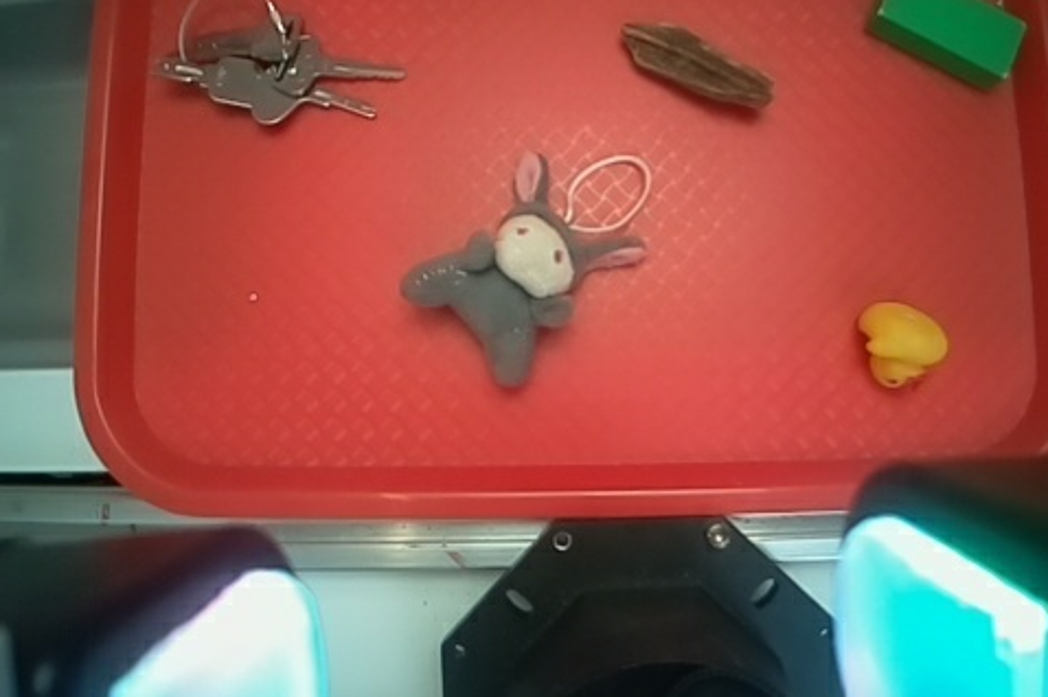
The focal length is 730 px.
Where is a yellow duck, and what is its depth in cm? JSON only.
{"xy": [902, 343], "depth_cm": 22.1}
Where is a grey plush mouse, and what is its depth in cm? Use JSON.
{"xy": [511, 275], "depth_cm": 21.2}
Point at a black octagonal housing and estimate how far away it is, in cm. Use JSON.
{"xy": [652, 680], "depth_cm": 16.3}
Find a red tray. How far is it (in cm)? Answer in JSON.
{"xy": [577, 417], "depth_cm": 22.9}
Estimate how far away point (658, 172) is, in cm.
23.6
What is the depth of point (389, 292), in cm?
23.1
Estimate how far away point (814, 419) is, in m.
0.230
